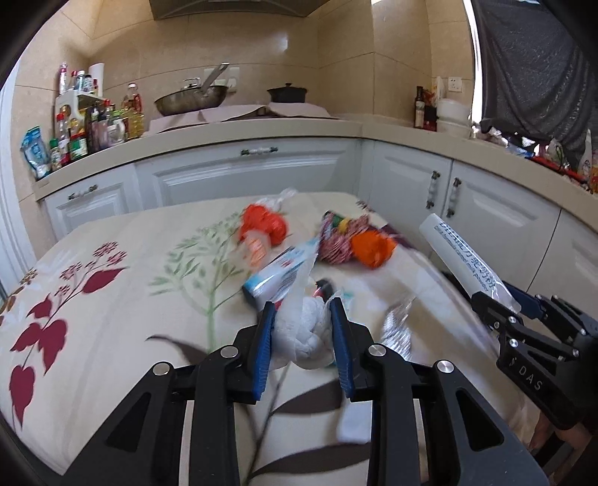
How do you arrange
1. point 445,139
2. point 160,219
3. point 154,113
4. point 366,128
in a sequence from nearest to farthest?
1. point 160,219
2. point 445,139
3. point 366,128
4. point 154,113

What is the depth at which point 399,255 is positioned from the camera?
28.2 cm

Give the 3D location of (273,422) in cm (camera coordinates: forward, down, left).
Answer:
(11.5, 10.9, 1.9)

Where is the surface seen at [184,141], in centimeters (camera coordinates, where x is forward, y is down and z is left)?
(52.8, -30.7, 33.3)

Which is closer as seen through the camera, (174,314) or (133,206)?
(174,314)

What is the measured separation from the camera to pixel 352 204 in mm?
445

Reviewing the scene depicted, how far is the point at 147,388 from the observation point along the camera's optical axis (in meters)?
0.049

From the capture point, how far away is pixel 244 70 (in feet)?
2.935

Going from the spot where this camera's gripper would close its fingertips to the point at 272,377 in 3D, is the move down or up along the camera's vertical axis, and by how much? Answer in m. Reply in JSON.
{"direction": "down", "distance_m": 0.055}

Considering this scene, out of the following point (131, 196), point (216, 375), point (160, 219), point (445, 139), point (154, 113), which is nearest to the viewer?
point (216, 375)

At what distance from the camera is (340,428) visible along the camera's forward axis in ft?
0.338

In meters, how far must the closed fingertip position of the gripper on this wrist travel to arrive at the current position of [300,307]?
0.029

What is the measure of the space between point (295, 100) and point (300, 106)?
0.092 m

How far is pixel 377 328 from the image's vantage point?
18.4 cm

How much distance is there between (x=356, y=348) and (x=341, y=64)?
1281mm

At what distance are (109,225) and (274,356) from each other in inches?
20.88

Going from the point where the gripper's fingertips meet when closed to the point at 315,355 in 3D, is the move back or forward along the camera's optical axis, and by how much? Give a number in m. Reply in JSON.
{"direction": "back", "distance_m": 0.031}

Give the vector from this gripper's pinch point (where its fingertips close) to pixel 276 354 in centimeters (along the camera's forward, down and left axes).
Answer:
(-3.2, 1.3, 1.2)

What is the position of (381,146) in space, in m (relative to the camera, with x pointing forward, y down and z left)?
(0.719, -0.371, -0.281)

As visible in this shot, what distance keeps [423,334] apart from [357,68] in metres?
1.119

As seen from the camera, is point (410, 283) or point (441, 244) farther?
point (410, 283)

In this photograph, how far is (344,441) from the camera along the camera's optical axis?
0.102 m

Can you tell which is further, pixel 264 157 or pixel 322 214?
pixel 264 157

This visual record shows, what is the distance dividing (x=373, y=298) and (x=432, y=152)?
1.818 ft

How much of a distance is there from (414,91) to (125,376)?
134.2 cm

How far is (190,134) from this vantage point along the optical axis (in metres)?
0.526

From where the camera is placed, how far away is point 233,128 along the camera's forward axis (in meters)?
0.575
